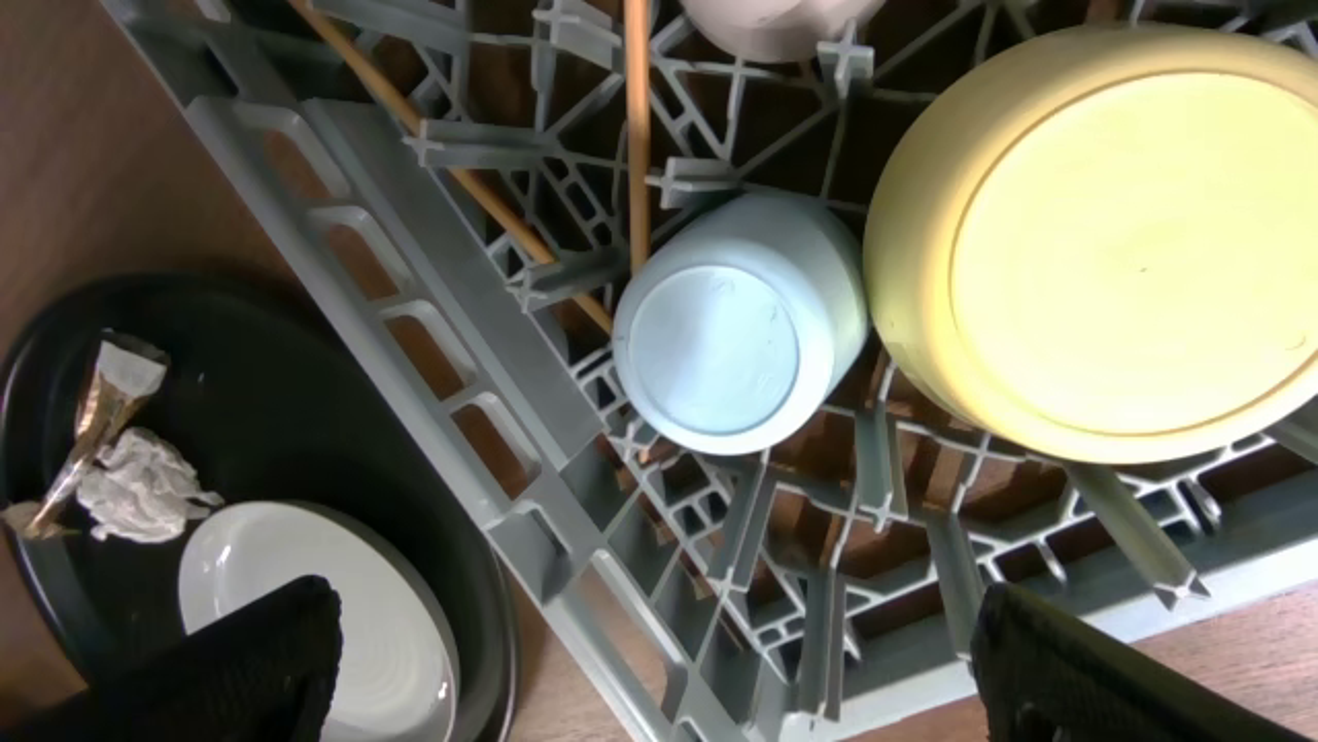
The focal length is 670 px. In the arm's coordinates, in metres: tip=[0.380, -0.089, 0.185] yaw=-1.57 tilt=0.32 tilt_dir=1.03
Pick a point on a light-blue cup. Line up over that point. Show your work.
Light-blue cup: at (732, 341)
Going straight down, the gripper lands at: (742, 420)
Offset right in the image ~ -0.003 m
Offset up in the image ~ 0.021 m
Image right, in the arm's axes = (cos(yaw), sin(yaw)) = (cos(-1.57), sin(-1.57)) = (0.001, -1.000)
Image up, in the arm's axes = (-sin(yaw), cos(yaw)) = (1.000, 0.001)
Move = offset right * image right + offset up * image up = -0.003 * (0.001, -1.000) + 0.021 * (1.000, 0.001) = (0.021, 0.003) m
Goal = tip + move = (0.380, -0.089) + (0.021, 0.003) = (0.401, -0.086) m
Distance to move = sqrt(0.021**2 + 0.003**2) = 0.021 m
Lined up before moving (within 0.02 m)? 0.021 >= 0.02, so no
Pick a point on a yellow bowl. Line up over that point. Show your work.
Yellow bowl: at (1115, 229)
Going straight down, the gripper lands at: (742, 420)
Offset right in the image ~ 0.082 m
Offset up in the image ~ 0.050 m
Image right, in the arm's axes = (cos(yaw), sin(yaw)) = (cos(-1.57), sin(-1.57)) = (0.001, -1.000)
Image up, in the arm's axes = (-sin(yaw), cos(yaw)) = (1.000, 0.001)
Move = offset right * image right + offset up * image up = 0.082 * (0.001, -1.000) + 0.050 * (1.000, 0.001) = (0.050, -0.082) m
Goal = tip + move = (0.380, -0.089) + (0.050, -0.082) = (0.430, -0.171) m
Distance to move = sqrt(0.050**2 + (-0.082)**2) = 0.096 m
Lined up before moving (within 0.02 m)? 0.096 >= 0.02, so no
